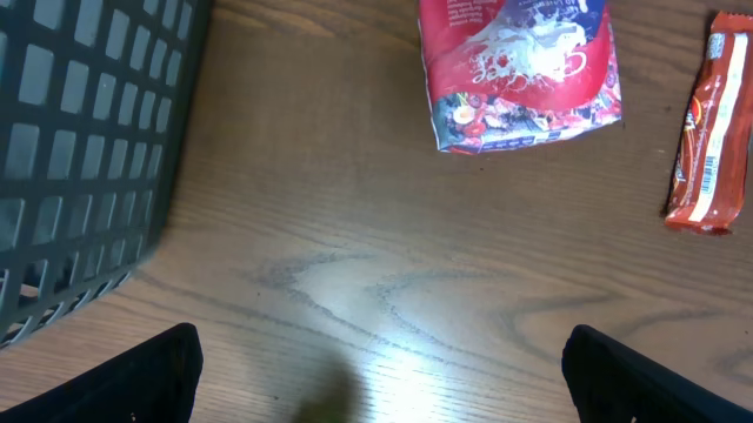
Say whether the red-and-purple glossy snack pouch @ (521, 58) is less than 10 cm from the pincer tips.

Nope

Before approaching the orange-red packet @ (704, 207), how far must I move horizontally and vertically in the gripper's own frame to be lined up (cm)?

26.8 cm to the right / 6.1 cm down

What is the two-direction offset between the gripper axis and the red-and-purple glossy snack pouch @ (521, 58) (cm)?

9.9 cm to the right / 5.2 cm up

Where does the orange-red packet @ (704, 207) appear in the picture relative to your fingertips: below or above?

Above

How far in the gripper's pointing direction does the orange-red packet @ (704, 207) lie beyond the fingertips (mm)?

~212 mm

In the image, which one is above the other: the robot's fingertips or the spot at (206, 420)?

The robot's fingertips

